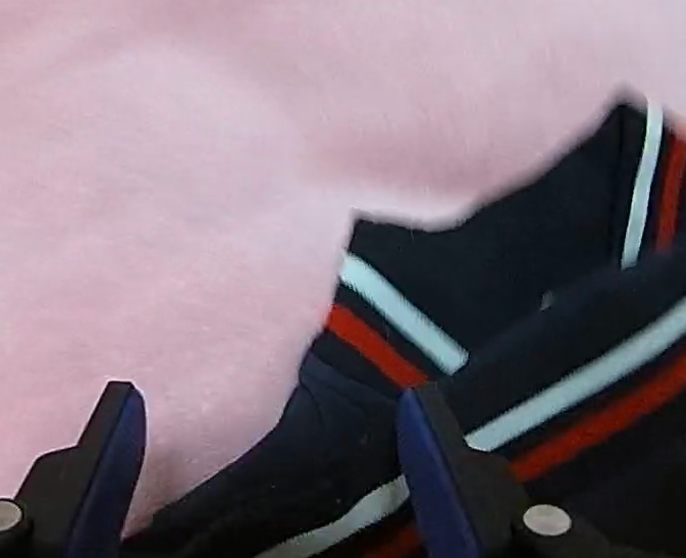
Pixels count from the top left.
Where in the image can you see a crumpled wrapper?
I don't see any crumpled wrapper in this image.
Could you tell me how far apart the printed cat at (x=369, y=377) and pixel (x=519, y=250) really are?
I can't spot any printed cat.
the depth at pixel (x=411, y=253)?
I'd say 9.2 in.
Locate a pink bedcover and estimate the distance from the camera (inches).
(x=64, y=60), 10.0 in
